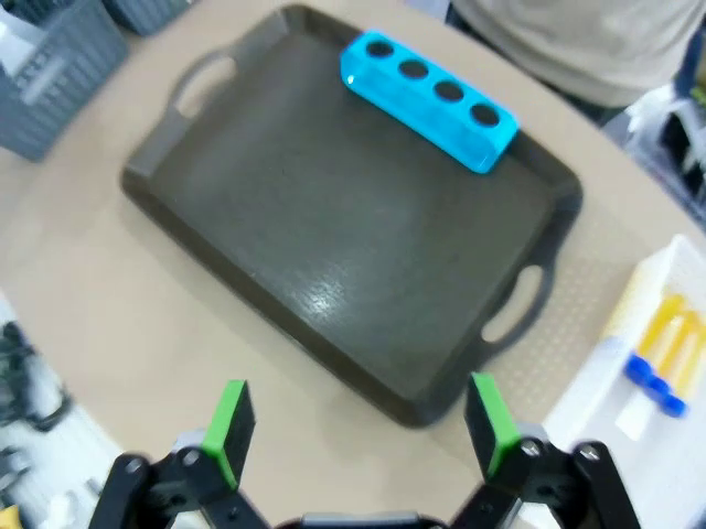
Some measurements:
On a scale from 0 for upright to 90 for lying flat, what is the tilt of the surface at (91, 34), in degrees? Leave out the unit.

5

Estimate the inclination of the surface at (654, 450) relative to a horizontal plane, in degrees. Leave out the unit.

1

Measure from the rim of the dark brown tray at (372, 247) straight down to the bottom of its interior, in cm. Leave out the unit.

2.1

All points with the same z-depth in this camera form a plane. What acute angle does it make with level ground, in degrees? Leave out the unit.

11

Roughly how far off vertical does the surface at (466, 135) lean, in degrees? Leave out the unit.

6

